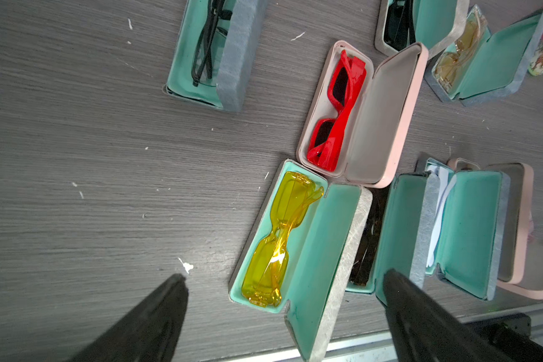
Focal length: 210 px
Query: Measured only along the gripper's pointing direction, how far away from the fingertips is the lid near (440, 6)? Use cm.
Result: 27.8 centimetres from the fingertips.
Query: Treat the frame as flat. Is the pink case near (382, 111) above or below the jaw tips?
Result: In the frame, the pink case near (382, 111) is above the jaw tips.
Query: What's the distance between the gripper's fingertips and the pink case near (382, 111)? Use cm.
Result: About 22.1 centimetres straight-line.
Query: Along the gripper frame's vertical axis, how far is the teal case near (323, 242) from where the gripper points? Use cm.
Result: Move the gripper 7.9 centimetres down.
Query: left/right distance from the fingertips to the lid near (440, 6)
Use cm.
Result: Around 21.2 centimetres right.
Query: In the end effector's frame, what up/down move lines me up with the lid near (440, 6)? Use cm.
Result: It's 14.3 centimetres up.
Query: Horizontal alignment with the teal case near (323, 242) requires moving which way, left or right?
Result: Going by the photo, right.
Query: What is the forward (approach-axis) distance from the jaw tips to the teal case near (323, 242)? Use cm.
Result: 10.4 centimetres from the fingertips.
